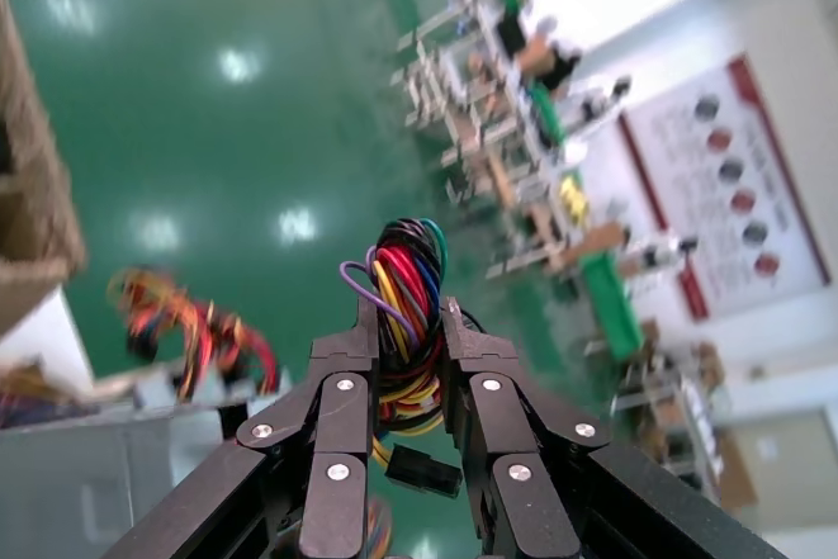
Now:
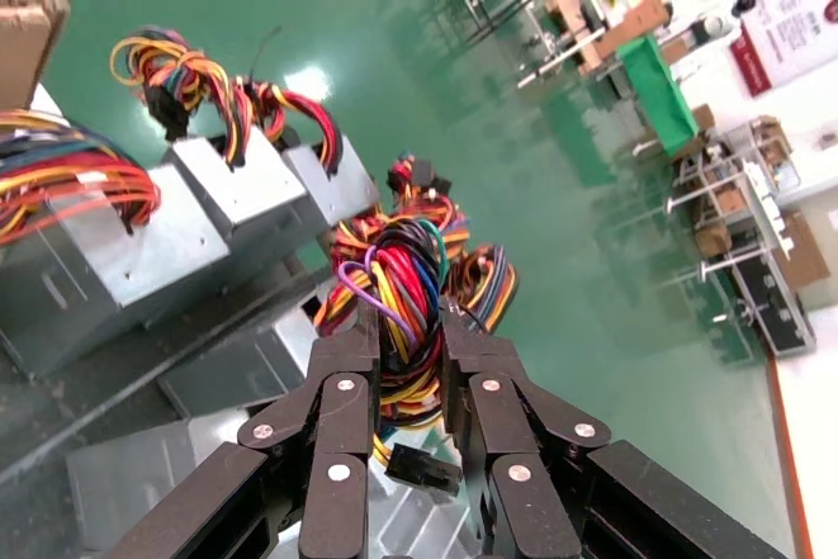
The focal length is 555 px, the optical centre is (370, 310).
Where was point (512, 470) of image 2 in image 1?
on the gripper
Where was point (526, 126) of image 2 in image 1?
[492, 306]
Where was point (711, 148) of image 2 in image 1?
[656, 360]
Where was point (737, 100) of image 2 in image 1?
[680, 323]
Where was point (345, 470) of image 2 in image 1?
on the gripper
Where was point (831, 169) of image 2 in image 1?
[759, 401]
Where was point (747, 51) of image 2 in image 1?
[690, 282]
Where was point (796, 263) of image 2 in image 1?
[726, 482]
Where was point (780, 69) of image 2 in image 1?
[717, 303]
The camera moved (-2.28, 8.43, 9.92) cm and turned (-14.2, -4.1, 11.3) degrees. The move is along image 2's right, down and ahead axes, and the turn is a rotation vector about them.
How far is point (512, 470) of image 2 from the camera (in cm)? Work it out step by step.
In image 1: it moves with the camera, so can't triangulate
Depth ≈ 9.1 cm
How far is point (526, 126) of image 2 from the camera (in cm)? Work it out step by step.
In image 1: (492, 306)
Lens distortion: small
Corrected for the turn = (492, 306) rotated by (14.2, 4.1, -11.3) degrees = (523, 135)
Parallax in y = 135 − 126 = 9 px, too small to triangulate
Depth ≈ 406.0 cm
